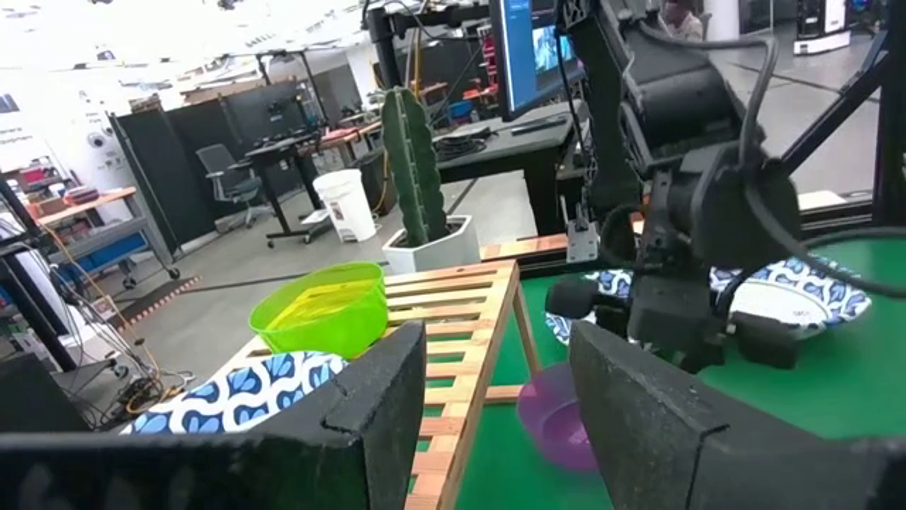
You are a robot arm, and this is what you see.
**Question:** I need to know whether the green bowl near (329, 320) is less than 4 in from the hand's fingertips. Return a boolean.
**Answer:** false

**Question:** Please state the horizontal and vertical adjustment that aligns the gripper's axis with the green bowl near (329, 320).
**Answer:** left by 4.2 in, down by 4.0 in

